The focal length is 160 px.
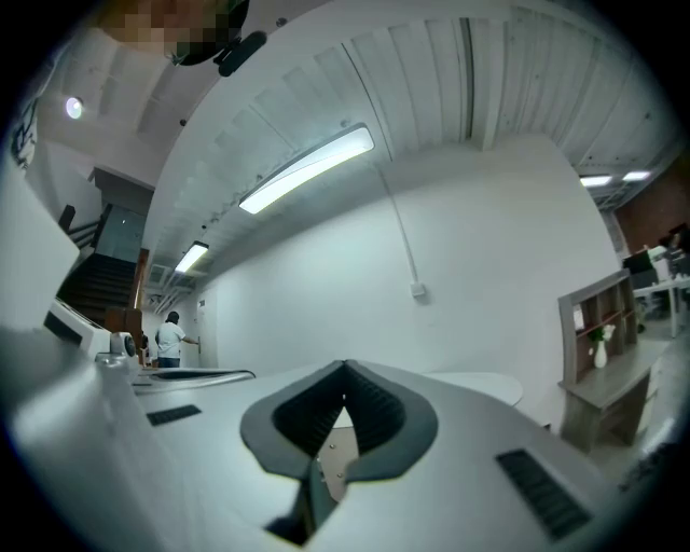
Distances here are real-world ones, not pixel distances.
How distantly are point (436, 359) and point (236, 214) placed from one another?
2.388 meters

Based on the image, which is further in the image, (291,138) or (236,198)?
(236,198)

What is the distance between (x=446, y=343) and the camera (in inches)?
35.67

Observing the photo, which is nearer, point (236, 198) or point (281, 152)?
point (281, 152)

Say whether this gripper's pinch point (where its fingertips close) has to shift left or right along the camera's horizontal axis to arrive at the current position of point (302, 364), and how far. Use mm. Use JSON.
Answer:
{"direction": "left", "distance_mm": 383}

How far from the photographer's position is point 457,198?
1.010m

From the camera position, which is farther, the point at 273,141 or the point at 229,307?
the point at 229,307

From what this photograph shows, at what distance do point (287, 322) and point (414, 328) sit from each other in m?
1.130

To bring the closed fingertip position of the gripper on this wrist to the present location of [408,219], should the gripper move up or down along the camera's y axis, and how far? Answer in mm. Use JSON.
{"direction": "up", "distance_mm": 499}

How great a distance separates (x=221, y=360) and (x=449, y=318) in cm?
295.0

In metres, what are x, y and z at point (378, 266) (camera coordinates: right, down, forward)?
(0.247, -0.081, 1.197)

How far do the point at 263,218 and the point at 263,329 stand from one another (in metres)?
1.332

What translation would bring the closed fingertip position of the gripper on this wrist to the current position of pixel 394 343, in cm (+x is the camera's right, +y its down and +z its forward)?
(33.8, 40.0, 94.5)

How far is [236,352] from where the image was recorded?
180.5 centimetres

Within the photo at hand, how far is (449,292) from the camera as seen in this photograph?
95.8 cm

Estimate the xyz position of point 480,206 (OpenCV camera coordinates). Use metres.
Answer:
(0.979, -0.520, 0.929)

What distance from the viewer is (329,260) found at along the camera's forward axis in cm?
139.8

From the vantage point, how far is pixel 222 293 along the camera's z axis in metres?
2.173

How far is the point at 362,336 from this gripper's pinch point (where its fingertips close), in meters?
1.124

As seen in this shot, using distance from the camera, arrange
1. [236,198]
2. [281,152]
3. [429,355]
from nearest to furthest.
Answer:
[429,355] < [281,152] < [236,198]

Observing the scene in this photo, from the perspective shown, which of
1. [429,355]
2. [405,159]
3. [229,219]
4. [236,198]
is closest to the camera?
[429,355]

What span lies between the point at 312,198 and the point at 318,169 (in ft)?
2.249

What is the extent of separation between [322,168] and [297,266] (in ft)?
2.990

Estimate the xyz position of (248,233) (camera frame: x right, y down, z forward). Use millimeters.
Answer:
(-1377, -627, 2056)

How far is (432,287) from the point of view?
1.009 metres

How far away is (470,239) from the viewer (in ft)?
3.081

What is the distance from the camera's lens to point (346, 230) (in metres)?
1.378
